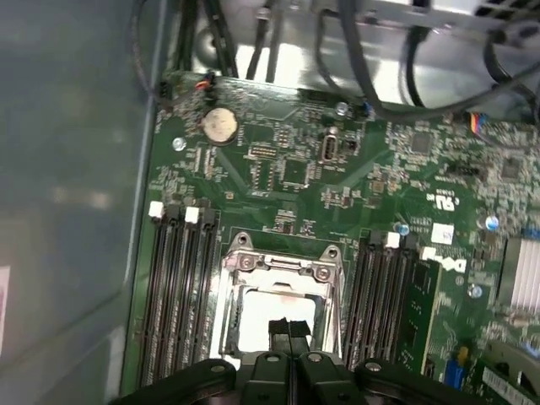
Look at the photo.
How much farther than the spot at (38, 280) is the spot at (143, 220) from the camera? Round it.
Approximately 3 inches
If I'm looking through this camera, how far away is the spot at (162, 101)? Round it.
Approximately 7 inches
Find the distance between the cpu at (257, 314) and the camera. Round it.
Approximately 8 inches
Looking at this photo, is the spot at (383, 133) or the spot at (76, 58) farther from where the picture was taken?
The spot at (383, 133)
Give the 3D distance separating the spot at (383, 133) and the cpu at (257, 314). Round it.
Approximately 5 inches
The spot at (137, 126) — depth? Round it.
Approximately 7 inches
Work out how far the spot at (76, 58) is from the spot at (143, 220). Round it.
Approximately 4 inches
